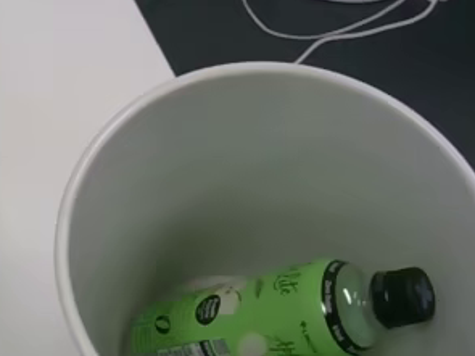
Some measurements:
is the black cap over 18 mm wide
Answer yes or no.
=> Yes.
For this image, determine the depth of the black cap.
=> 326 mm.
